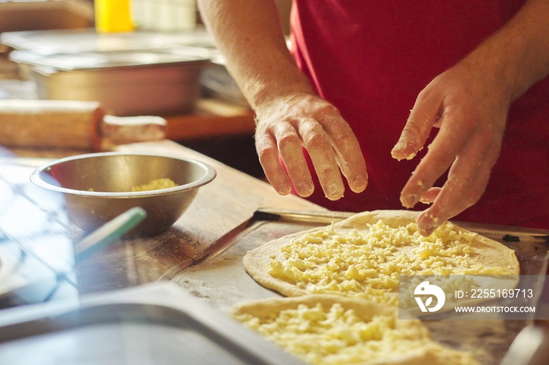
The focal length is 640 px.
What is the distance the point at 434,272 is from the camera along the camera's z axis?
1229 millimetres

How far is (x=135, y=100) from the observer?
9.43ft

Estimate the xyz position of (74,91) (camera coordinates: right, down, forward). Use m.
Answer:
(-0.84, -0.38, 2.68)

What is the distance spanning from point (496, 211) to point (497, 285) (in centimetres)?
51

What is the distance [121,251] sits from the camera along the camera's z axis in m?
1.35

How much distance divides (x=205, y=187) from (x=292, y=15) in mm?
608

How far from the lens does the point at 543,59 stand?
1.42m

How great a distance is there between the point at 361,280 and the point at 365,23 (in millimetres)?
799

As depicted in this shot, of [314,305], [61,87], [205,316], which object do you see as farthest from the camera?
[61,87]

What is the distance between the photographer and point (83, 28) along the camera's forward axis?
208 inches

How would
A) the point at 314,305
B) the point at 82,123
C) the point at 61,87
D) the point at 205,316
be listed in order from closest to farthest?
1. the point at 205,316
2. the point at 314,305
3. the point at 82,123
4. the point at 61,87

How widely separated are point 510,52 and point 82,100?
1.91m

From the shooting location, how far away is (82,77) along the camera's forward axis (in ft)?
8.85

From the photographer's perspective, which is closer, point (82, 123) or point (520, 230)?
point (520, 230)

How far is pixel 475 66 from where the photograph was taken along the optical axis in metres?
1.30

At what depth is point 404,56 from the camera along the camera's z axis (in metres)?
1.67

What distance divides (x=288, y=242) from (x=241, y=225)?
0.15 m

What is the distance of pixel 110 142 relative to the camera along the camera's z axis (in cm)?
224

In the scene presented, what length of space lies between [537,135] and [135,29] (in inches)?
141

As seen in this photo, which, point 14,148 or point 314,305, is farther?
point 14,148

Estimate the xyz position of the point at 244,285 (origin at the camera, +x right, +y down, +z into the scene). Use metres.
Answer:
(-0.06, 0.19, 1.19)

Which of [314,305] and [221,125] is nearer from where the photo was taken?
[314,305]

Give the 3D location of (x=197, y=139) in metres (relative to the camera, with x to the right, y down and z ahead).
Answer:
(-0.37, -0.21, 3.05)
